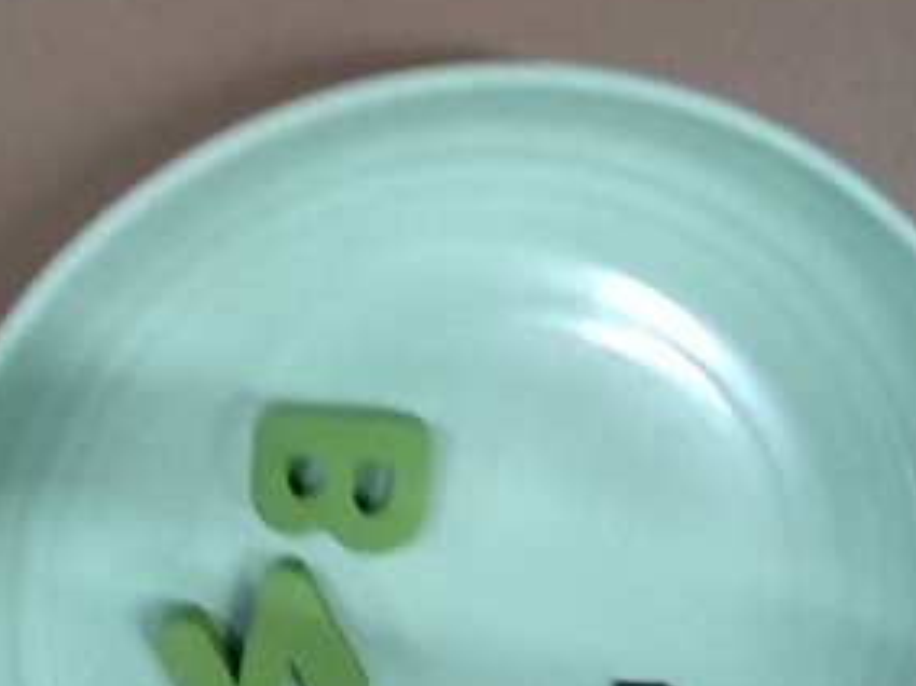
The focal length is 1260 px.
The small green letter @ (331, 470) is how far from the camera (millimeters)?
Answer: 215 mm.
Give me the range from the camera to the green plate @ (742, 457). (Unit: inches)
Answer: 8.9 in.
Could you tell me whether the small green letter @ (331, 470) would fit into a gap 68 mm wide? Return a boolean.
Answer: True
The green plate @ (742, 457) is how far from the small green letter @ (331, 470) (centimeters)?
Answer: 7.5 cm.
